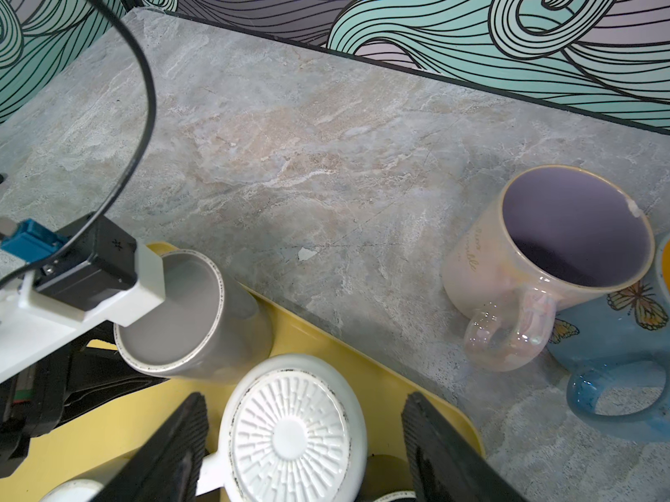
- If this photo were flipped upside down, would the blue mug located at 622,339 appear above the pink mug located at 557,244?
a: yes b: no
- a: yes
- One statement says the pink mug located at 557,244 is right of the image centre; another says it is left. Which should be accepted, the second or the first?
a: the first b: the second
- a: the first
